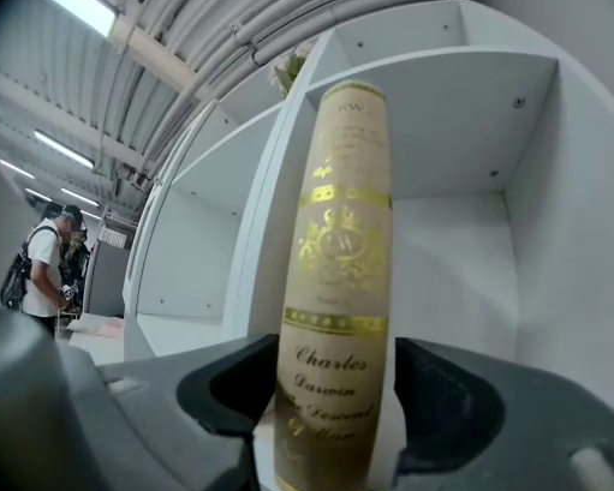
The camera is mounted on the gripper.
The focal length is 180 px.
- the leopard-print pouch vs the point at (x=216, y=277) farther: Not in frame
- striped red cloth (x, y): Not visible
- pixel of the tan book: (x=335, y=298)
